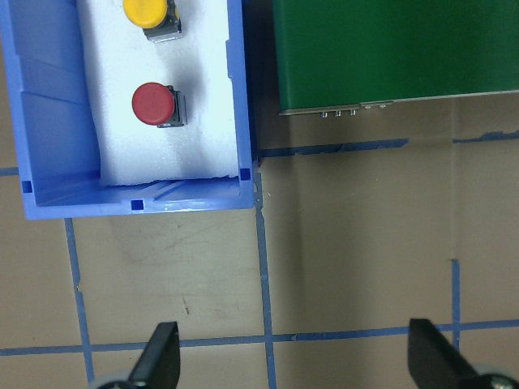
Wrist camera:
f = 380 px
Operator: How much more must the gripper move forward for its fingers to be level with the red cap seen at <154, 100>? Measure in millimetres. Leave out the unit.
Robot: 201
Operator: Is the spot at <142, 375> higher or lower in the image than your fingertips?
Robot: lower
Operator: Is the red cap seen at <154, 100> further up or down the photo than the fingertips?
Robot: up
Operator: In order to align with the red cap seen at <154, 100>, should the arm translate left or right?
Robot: left
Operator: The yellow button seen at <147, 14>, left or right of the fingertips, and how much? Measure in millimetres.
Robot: 114 left
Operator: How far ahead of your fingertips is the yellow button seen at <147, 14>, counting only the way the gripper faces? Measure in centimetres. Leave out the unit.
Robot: 19.3
